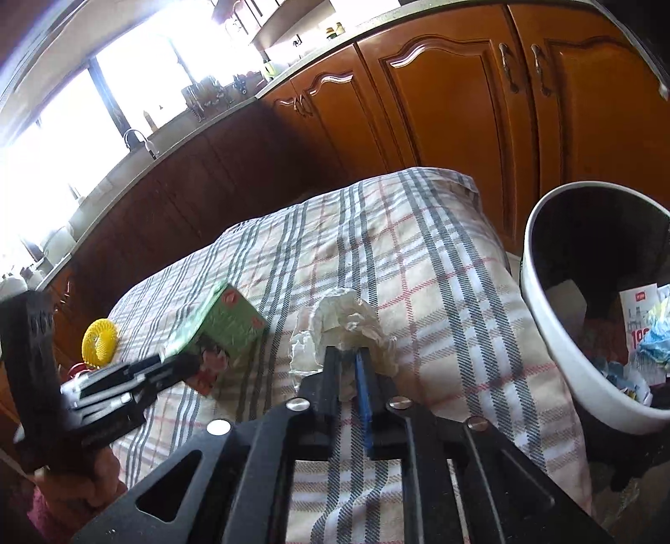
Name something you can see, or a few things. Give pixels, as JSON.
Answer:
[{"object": "window", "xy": [84, 117]}]

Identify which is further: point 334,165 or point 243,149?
point 243,149

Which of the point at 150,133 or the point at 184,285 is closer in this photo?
the point at 184,285

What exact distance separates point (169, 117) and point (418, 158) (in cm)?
172.3

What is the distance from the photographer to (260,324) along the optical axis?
0.200 m

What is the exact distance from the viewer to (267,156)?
1293 mm

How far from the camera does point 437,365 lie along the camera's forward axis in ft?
0.411

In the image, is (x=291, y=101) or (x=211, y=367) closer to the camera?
(x=211, y=367)

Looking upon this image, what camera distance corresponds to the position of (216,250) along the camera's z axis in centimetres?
36.5

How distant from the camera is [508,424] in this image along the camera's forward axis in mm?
86

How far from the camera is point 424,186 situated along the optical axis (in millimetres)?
238

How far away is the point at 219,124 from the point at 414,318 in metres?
1.451

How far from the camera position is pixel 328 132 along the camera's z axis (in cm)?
92.7

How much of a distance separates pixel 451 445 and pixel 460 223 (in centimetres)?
15.9

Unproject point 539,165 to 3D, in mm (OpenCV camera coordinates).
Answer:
(439, -269, 395)

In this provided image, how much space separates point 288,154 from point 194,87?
880mm

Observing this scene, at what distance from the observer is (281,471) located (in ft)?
0.165

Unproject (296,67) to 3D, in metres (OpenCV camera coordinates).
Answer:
(-0.167, -0.835, 0.704)
